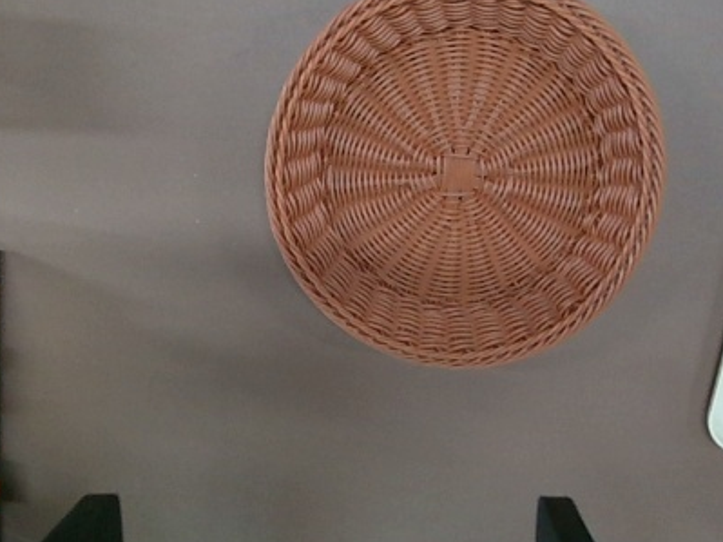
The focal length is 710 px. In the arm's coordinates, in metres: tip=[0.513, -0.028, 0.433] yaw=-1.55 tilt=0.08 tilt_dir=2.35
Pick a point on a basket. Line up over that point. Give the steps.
Basket: at (464, 162)
Where the gripper would land: (399, 232)
Error right in the image ≈ 0.051 m
Error up in the image ≈ 0.056 m
Image right, in the arm's axes = (cos(yaw), sin(yaw)) = (cos(-1.55), sin(-1.55)) = (0.021, -1.000)
Image up, in the arm's axes = (-sin(yaw), cos(yaw)) = (1.000, 0.021)
Move = error right × image right + error up × image up = 0.051 × (0.021, -1.000) + 0.056 × (1.000, 0.021) = (0.057, -0.050) m
Goal = tip + move = (0.513, -0.028) + (0.057, -0.050) = (0.570, -0.078) m
Length of the move = √(0.057² + (-0.050)²) = 0.076 m
Already lined up (within 0.02 m)? 0.076 ≥ 0.02, so no
